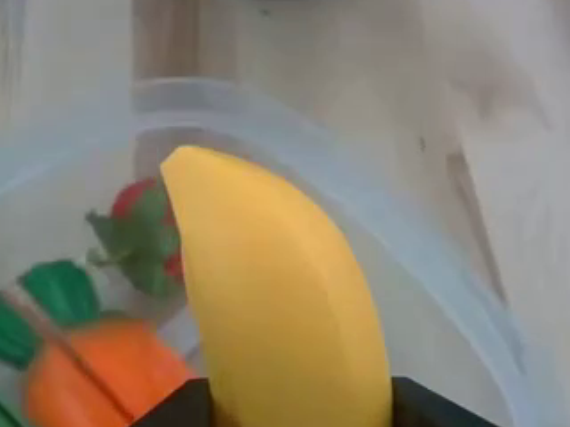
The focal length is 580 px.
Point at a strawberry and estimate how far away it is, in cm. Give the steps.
Pixel: (139, 226)
Edge pixels: (120, 191), (161, 295)
Size in pixels = sqrt((161 - 120)^2 + (295 - 191)^2) = 112 px
True size ≈ 3.2 cm
Distance = focal length * true size / size in pixels = 580 * 3.2 / 112 = 16.6 cm
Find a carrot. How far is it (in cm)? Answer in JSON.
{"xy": [109, 386], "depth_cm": 13.4}
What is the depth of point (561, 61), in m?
0.263
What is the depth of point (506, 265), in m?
0.214
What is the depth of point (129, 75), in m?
0.232
